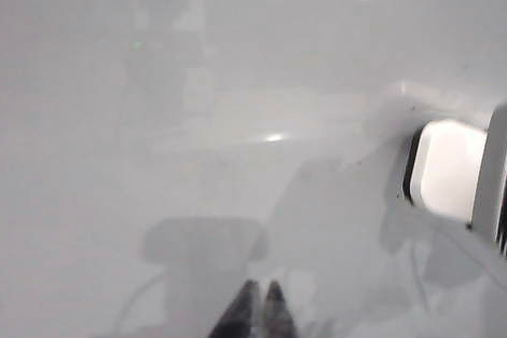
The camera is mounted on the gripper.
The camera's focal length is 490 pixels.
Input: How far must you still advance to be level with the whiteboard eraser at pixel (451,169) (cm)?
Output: 24 cm.
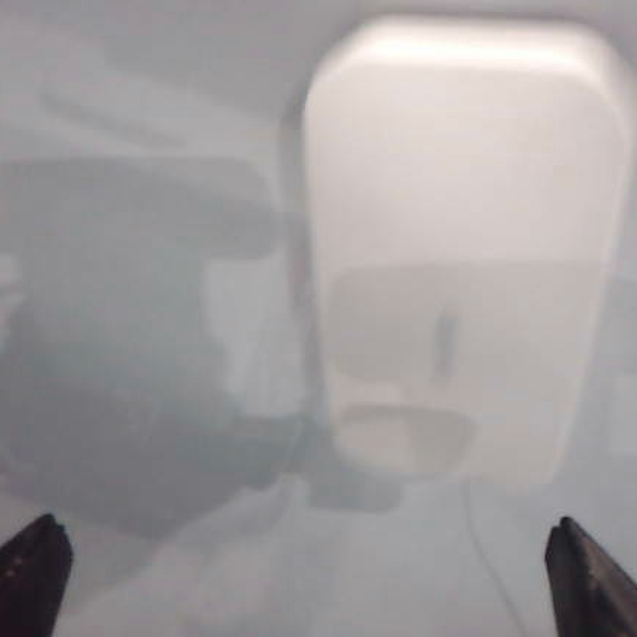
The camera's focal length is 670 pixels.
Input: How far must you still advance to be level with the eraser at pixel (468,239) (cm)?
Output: 7 cm.
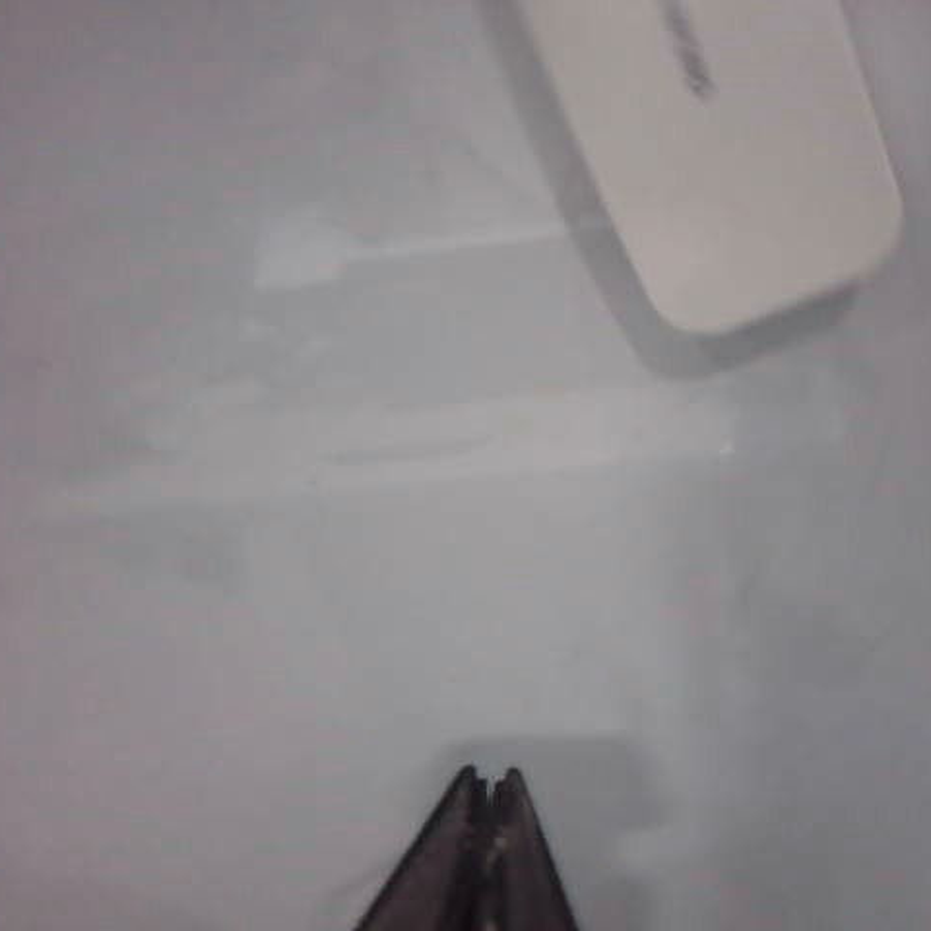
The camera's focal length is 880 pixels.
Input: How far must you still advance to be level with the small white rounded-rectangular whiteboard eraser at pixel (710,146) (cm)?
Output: 15 cm.
